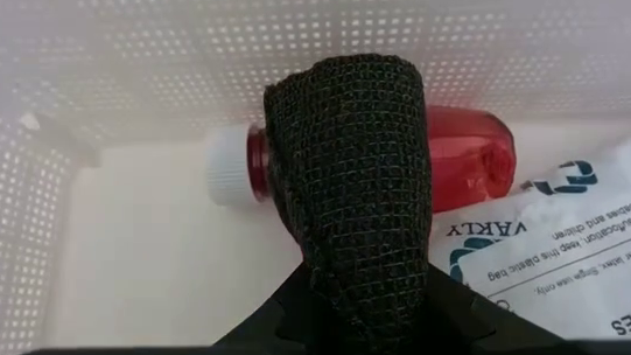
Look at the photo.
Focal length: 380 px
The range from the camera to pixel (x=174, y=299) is 6in.
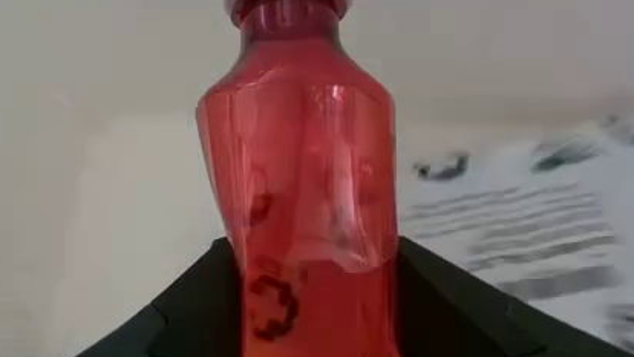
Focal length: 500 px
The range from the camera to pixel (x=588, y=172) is 9in.
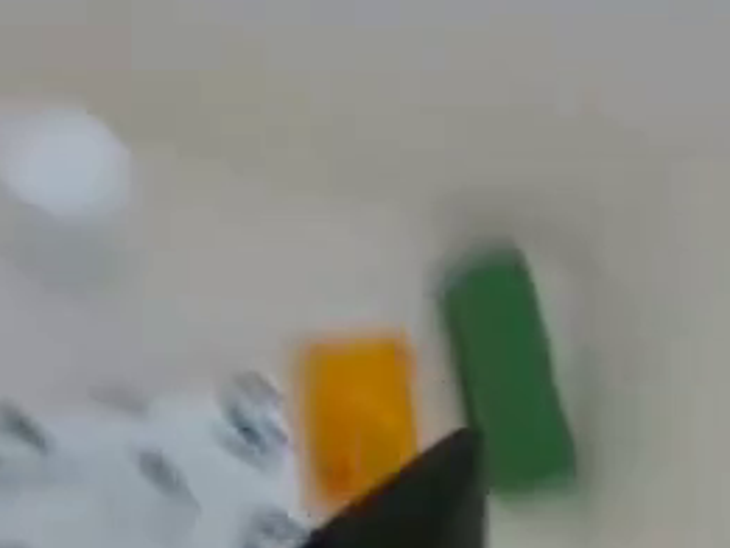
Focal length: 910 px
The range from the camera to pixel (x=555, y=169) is 13in.
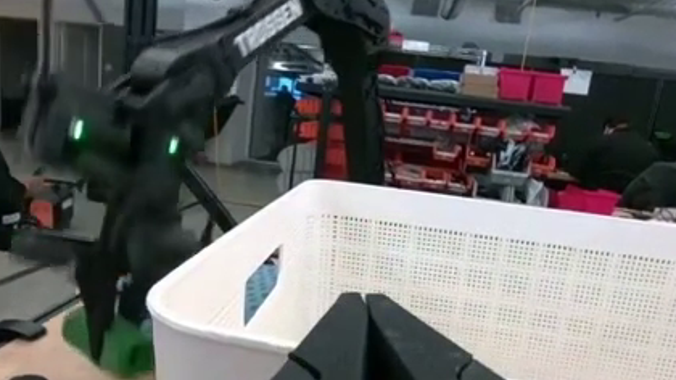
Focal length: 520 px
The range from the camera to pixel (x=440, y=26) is 167in.
